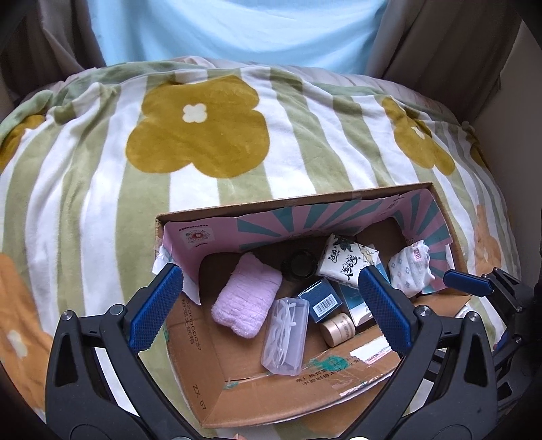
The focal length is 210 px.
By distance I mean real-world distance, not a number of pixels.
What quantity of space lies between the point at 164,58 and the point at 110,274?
2.405ft

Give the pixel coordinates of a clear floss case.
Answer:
(286, 335)

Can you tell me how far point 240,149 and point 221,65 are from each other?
0.334 metres

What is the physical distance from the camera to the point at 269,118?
337mm

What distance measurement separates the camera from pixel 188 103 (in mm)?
317

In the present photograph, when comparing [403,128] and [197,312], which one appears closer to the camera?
[197,312]

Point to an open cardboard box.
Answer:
(210, 365)

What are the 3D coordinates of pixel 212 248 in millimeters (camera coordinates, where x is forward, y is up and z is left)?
(202, -40, 59)

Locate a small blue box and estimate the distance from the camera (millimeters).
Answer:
[321,301], 193 millimeters

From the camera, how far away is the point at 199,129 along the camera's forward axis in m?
0.300

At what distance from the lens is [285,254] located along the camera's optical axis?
0.777 feet

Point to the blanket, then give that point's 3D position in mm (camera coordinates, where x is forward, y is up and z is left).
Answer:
(196, 135), at (294, 112, 115)

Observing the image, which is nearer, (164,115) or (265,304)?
(265,304)

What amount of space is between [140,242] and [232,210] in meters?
0.140

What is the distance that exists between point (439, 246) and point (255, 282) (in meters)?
0.236

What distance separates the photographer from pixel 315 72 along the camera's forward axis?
53.6 centimetres

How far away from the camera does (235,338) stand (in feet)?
0.614

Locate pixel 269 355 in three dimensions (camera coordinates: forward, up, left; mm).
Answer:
(163, -141, 2)

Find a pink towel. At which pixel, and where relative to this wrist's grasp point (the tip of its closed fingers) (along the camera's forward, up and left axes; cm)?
[248, 299], offset (5.0, -5.0, 2.1)

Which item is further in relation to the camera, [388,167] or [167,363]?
[388,167]

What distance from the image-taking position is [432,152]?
42.5 centimetres

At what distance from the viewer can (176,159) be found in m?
0.269

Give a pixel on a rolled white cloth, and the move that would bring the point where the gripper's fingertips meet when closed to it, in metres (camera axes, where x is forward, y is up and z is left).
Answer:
[409,269], offset (0.085, -0.043, -0.176)
